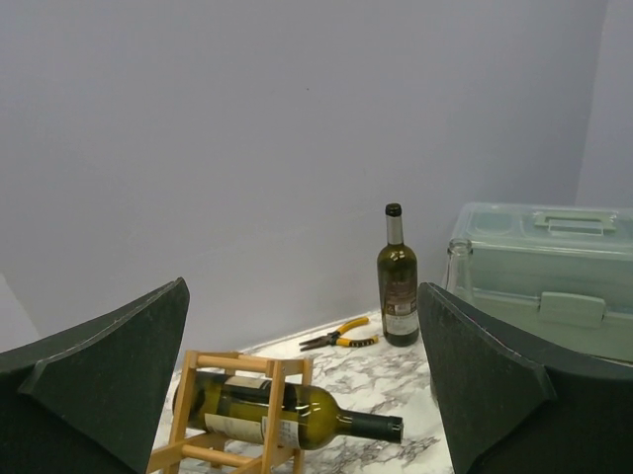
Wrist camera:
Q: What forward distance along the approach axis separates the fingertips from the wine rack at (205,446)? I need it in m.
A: 0.032 m.
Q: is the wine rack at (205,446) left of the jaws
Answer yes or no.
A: Yes.
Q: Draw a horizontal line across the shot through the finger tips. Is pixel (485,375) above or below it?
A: Below.
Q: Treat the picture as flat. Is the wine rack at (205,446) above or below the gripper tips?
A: Below.
